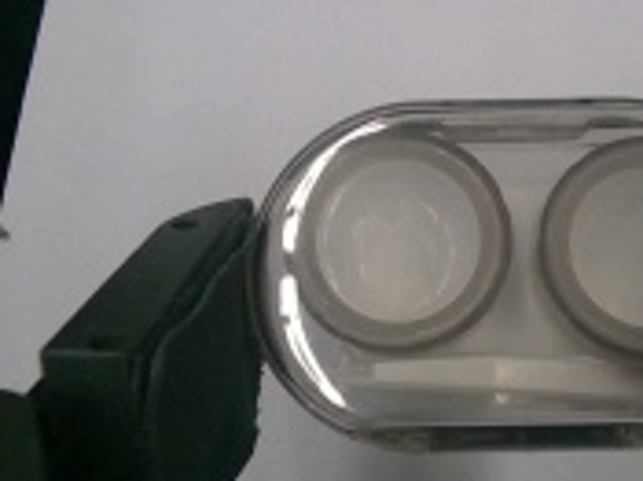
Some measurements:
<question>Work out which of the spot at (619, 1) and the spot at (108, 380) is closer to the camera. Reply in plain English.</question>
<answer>Between the spot at (619, 1) and the spot at (108, 380), the one that comes first in depth is the spot at (108, 380).</answer>
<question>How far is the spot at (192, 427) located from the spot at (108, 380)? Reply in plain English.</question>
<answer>The real-world distance between the spot at (192, 427) and the spot at (108, 380) is approximately 1.2 cm.</answer>
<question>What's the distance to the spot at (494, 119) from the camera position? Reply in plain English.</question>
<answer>In camera coordinates, the spot at (494, 119) has a depth of 8.2 cm.</answer>
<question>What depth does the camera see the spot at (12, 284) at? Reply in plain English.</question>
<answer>The distance from the camera to the spot at (12, 284) is 17.1 cm.</answer>
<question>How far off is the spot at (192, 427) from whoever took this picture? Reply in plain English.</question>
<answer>Seen from the camera, the spot at (192, 427) lies at a depth of 7.5 cm.</answer>
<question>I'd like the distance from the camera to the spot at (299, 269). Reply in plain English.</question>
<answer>The spot at (299, 269) is at a depth of 8.3 cm.</answer>
